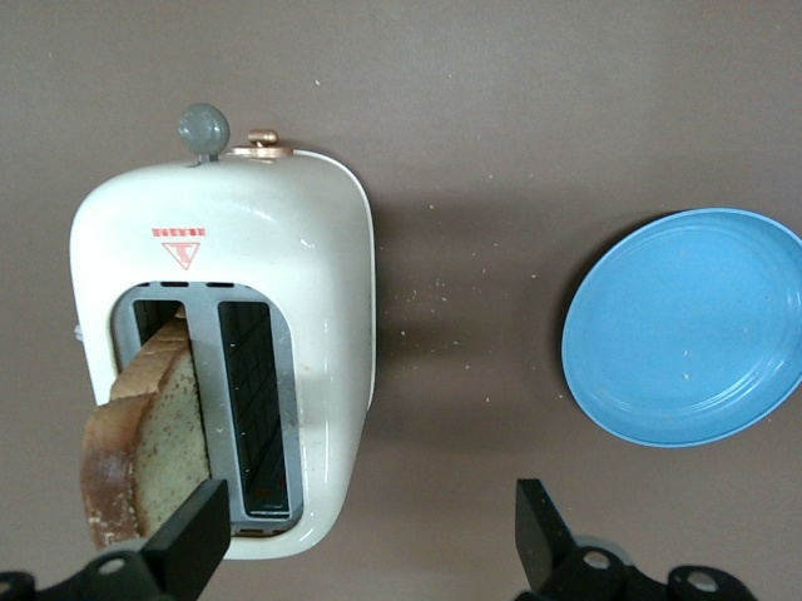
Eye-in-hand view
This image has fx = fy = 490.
Forward gap along the gripper's pointing direction between gripper tips and the blue plate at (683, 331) in inches? I'd say 9 inches.
Would you say the slice is left or right of the gripper? From what I can see, left.
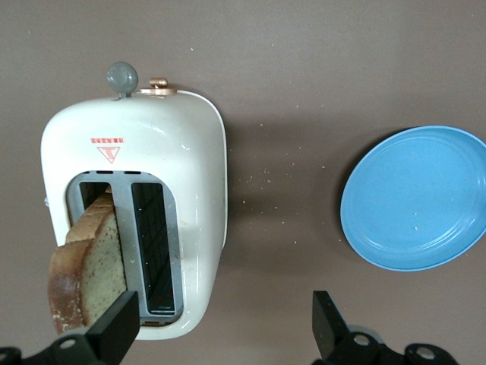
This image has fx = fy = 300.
Forward gap along the gripper's pointing direction between gripper tips and the toaster in inches? I'd say 2 inches.
Would you say the blue plate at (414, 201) is left or right of the gripper? From what I can see, right.
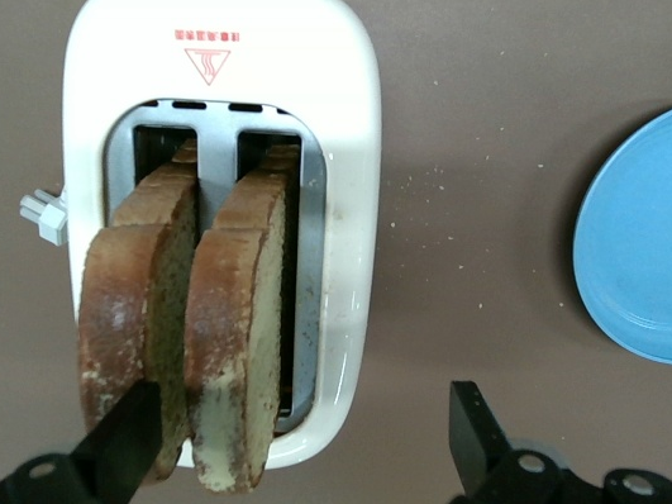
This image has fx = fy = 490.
Forward gap along the gripper's pointing direction between gripper tips and the blue plate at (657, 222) in inches? I'd say 8 inches.
Would you say the blue plate is left or right of the gripper? From what I can see, right.
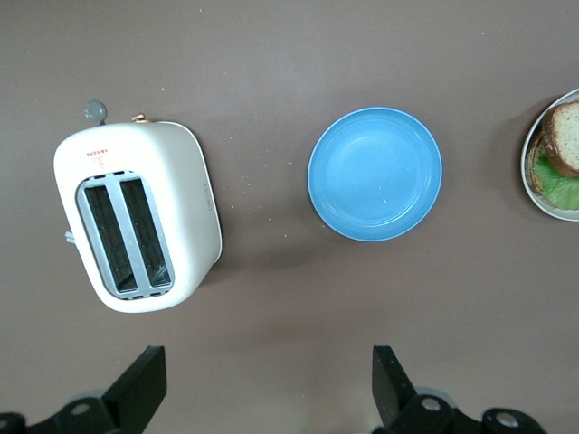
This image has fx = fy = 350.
Forward gap along the gripper's pointing direction between gripper tips and the toaster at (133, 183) in inches? I'd say 10 inches.
Would you say the blue plate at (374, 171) is left or right of the gripper? From what I can see, right.
